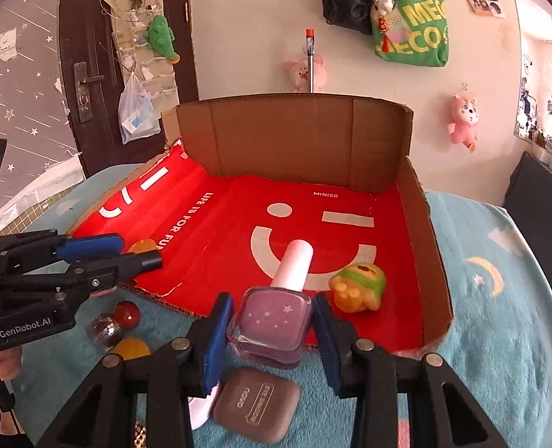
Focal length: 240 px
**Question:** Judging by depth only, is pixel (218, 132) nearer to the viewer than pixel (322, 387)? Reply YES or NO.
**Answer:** NO.

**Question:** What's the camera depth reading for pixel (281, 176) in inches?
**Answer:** 14.5 in.

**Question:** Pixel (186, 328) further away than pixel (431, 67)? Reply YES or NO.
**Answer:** NO.

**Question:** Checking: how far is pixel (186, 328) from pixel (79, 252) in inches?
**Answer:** 4.3 in.

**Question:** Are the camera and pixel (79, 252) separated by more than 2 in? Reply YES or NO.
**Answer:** YES.

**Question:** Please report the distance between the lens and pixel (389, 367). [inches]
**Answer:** 2.4 in.

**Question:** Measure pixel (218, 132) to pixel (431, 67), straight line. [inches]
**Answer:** 40.2 in.

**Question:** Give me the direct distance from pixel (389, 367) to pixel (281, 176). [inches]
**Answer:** 13.0 in.

